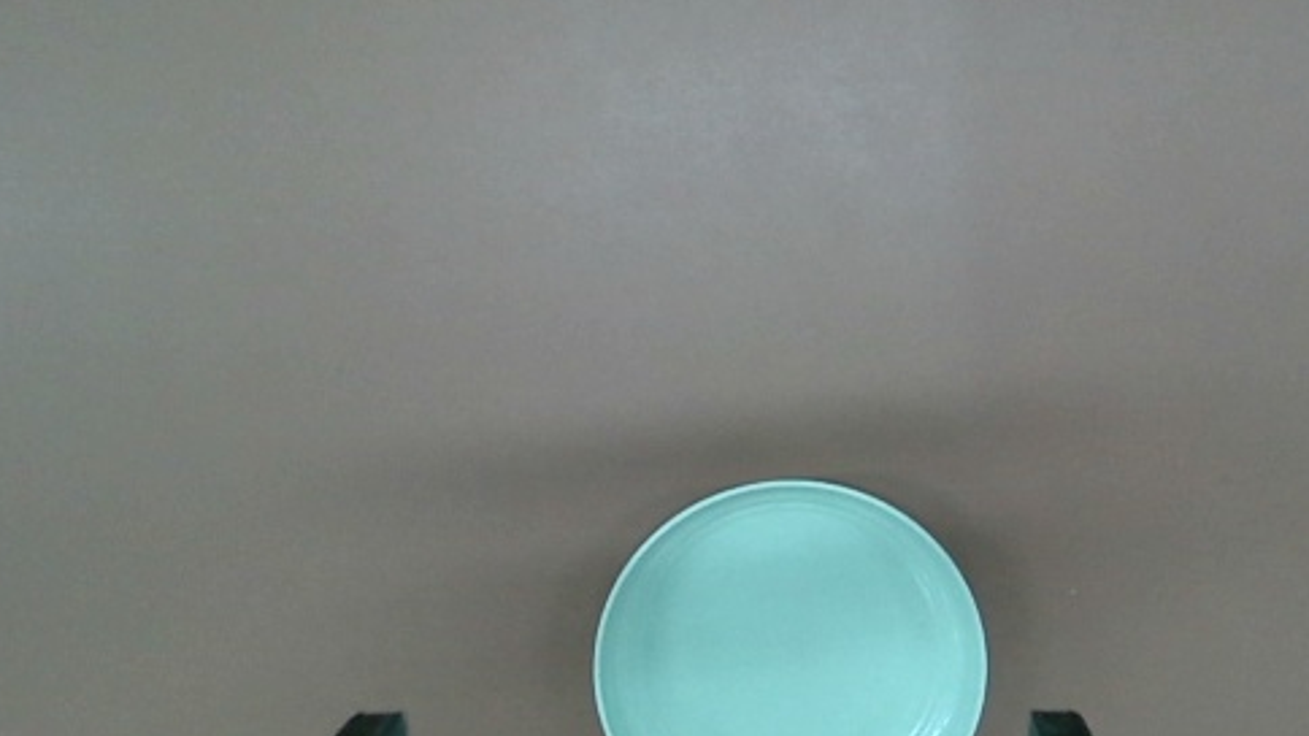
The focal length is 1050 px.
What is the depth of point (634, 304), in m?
0.530
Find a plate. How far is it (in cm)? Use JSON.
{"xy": [788, 658], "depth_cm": 54.4}
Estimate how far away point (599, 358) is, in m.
0.533
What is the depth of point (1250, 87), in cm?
52.7
